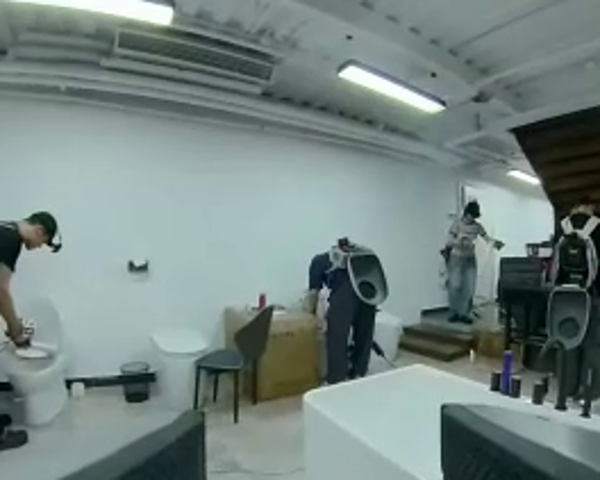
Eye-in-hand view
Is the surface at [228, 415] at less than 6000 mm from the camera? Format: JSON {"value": true}
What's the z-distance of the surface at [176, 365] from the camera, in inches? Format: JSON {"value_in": 90.6}
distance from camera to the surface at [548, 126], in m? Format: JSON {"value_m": 3.396}
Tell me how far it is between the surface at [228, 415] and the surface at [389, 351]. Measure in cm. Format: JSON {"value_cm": 190.9}
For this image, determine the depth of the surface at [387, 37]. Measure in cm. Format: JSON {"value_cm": 220.3}
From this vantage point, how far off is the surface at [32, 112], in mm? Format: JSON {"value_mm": 2480}
